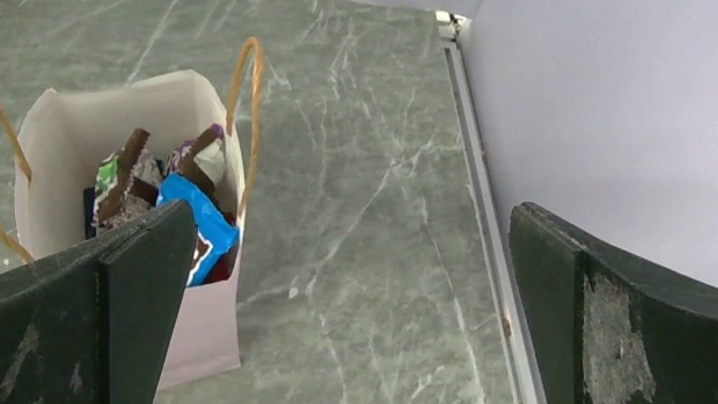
### Compute the lateral displacement of the blue packet near (216,239) from the center of the fingertips.
8.6 cm left

### If you want to line up with the pale pink paper bag near (71,130), is it a left or a right move?
left

### Does the TCP fall short of the pale pink paper bag near (71,130) after 17 cm along its heading? Write 1 for yes and 0 for no.
0

### how much further forward from the jaw tips to the blue packet near (216,239)
7.0 cm

